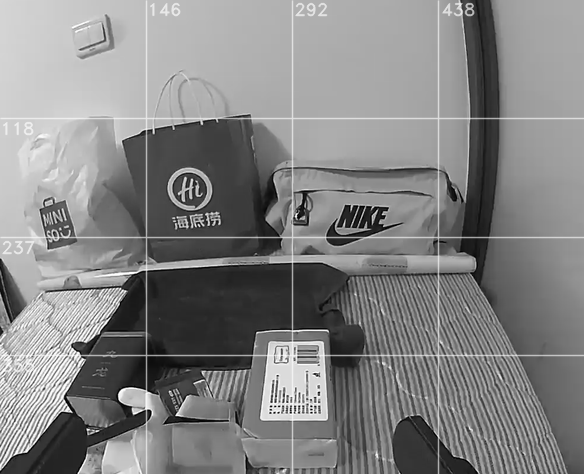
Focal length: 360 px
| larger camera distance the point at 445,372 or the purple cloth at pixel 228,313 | the purple cloth at pixel 228,313 |
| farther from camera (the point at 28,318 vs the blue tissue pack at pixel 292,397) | the point at 28,318 |
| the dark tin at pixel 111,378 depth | 34.7 cm |
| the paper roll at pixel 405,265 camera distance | 62.8 cm |
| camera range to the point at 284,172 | 67.8 cm |
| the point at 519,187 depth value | 62.2 cm |
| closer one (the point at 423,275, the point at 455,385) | the point at 455,385 |
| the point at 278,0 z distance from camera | 62.8 cm |
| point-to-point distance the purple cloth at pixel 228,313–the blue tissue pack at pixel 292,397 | 24.7 cm |
